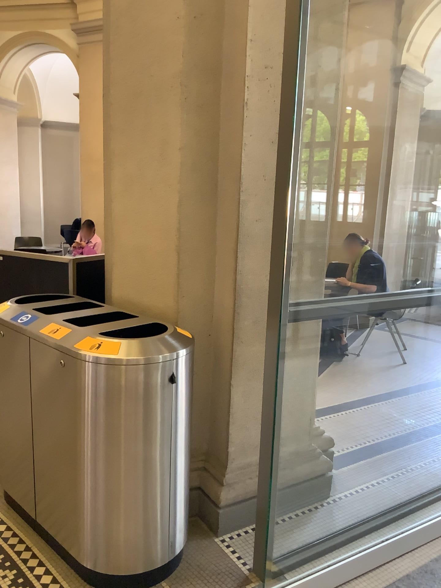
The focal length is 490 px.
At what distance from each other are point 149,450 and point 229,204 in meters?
1.10

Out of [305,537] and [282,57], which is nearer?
[282,57]

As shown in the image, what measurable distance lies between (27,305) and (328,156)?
1.65 m

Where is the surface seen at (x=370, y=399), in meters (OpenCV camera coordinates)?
(1.20, 0.87, 3.98)

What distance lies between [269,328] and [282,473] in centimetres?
107

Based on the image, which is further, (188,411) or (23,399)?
(188,411)

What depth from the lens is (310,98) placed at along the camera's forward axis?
2242mm

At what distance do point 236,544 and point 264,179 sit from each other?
166 cm

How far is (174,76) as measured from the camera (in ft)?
7.02

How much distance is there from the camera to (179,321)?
2332mm

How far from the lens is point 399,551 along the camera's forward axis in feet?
7.11

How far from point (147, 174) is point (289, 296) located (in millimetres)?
898

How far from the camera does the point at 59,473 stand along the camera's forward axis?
207cm

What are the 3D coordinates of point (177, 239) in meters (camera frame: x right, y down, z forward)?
(-0.21, -0.25, 2.27)

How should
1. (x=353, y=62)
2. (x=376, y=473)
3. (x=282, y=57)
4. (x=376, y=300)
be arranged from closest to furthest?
(x=282, y=57), (x=376, y=300), (x=353, y=62), (x=376, y=473)

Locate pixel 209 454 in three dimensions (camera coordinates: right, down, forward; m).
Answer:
(-0.06, 0.81, 2.45)

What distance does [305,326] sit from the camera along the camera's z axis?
2488 mm

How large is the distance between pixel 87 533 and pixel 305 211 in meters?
1.68

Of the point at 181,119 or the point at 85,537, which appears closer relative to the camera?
the point at 85,537

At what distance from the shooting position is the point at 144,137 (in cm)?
234

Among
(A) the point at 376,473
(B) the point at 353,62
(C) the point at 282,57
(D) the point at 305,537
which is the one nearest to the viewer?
(C) the point at 282,57

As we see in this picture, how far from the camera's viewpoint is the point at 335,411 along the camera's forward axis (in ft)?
12.3

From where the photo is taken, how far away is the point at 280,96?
68.0 inches
